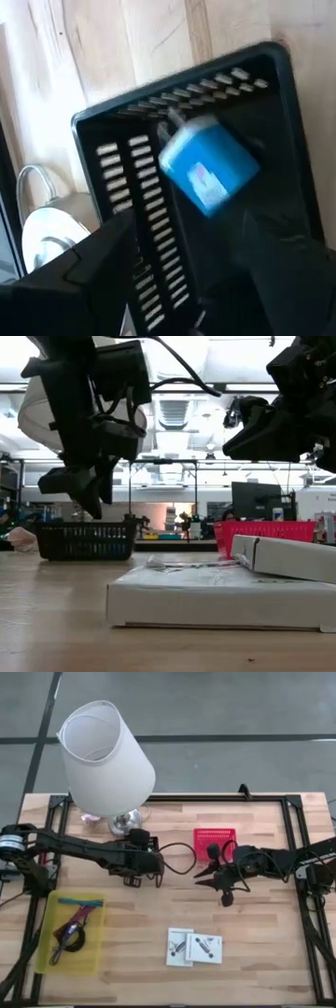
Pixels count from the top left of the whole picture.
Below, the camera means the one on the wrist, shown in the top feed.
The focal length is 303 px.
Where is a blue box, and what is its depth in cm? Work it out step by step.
Location: (209, 168)
Endpoints: (177, 132), (236, 193)
Apparent size = sqrt((236 - 177)**2 + (193 - 132)**2) = 85 px
True size ~ 4.1 cm
Depth = focal length * true size / apparent size = 303 * 4.1 / 85 = 14.6 cm
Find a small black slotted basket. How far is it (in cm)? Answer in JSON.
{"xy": [163, 207], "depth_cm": 19.4}
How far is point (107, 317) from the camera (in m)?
0.069
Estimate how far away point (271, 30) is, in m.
0.145
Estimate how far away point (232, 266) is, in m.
0.194
